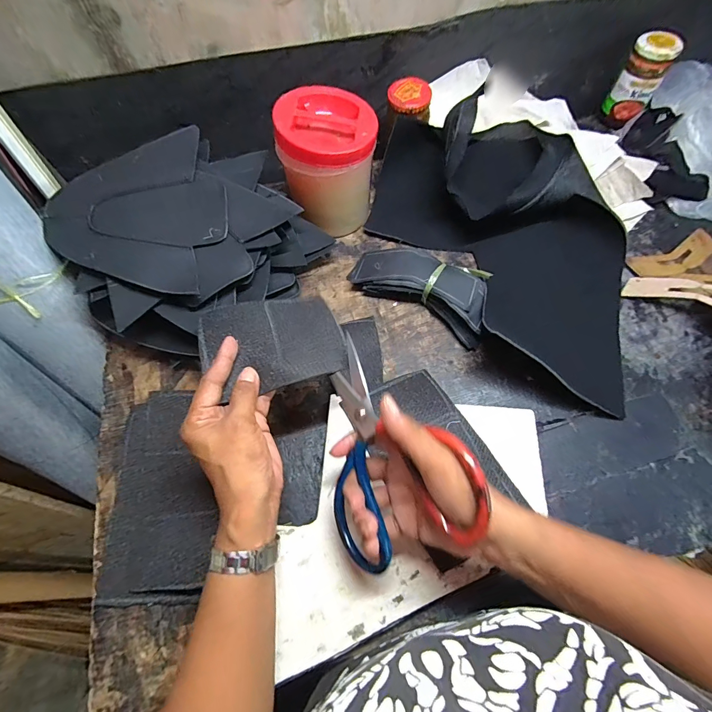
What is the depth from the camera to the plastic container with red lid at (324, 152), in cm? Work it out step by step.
Edge pixels: (328, 86), (329, 234)
Actual span across the view ≈ 19.6 cm
Span in pixels = sqrt((329 - 328)^2 + (234 - 86)^2) = 148 px
Focal length ≈ 360 px
Distance from the camera = focal length * actual span / span in pixels = 360 * 19.6 / 148 = 47.7 cm
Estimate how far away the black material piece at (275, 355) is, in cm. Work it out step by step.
Edge pixels: (199, 358), (341, 329)
Actual span across the view ≈ 13.9 cm
Span in pixels = sqrt((341 - 199)^2 + (358 - 329)^2) = 145 px
Distance from the camera = focal length * actual span / span in pixels = 360 * 13.9 / 145 = 34.5 cm
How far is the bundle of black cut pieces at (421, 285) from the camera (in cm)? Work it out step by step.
Edge pixels: (359, 259), (482, 327)
Actual span across the view ≈ 18.0 cm
Span in pixels = sqrt((482 - 359)^2 + (327 - 259)^2) = 141 px
Distance from the camera = focal length * actual span / span in pixels = 360 * 18.0 / 141 = 46.0 cm
